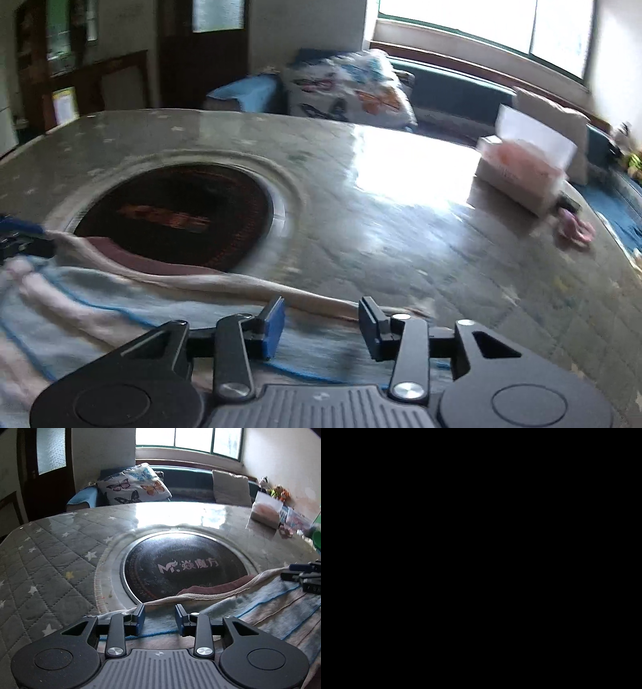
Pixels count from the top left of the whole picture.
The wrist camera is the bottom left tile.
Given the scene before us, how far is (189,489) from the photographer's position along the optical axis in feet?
5.75

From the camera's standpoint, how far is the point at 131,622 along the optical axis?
0.332 ft

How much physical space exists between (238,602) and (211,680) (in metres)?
0.19

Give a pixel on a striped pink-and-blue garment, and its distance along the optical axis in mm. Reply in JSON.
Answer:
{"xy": [272, 611], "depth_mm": 181}

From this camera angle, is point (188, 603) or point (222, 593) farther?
point (222, 593)

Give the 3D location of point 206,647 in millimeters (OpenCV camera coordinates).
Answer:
(21, 41, 60)

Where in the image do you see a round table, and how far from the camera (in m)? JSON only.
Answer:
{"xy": [56, 558], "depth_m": 0.263}

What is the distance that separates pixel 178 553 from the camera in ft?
0.97

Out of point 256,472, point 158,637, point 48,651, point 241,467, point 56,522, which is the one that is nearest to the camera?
point 48,651

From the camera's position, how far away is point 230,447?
7.106 ft

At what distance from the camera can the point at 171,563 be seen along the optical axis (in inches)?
10.61

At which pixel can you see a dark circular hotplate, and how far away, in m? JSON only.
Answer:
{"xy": [183, 570], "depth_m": 0.259}

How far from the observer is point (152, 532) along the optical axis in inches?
13.85

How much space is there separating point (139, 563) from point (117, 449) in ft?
6.00

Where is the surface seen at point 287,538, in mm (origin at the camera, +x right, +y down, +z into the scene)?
(470, -88, 420)

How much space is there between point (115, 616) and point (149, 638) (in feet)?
0.23

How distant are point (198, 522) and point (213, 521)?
5.6 cm

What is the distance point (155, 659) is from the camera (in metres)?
0.05

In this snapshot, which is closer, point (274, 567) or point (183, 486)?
point (274, 567)

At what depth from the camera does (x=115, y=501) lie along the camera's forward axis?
1300 mm
